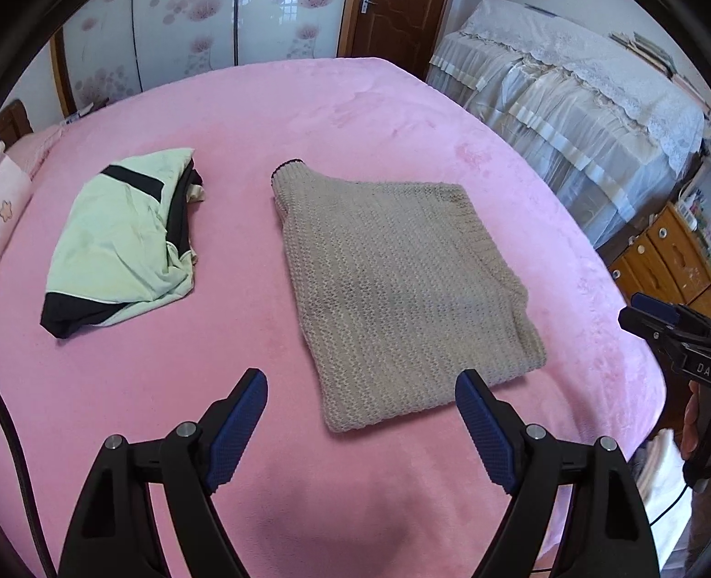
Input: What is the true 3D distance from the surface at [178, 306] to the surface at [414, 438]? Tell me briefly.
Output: 308mm or so.
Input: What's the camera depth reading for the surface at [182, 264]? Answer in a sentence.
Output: The surface at [182, 264] sits about 301mm away.
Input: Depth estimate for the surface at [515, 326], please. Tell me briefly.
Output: About 299mm.
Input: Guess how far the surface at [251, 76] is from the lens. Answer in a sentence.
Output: Its depth is about 811mm.
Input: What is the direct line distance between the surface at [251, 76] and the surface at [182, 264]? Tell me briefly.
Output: About 969mm.
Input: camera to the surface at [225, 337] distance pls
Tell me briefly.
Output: 289mm from the camera.
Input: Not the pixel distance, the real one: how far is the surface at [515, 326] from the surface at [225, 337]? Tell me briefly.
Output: Approximately 340mm.
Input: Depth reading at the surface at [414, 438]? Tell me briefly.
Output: Somewhere near 252mm.
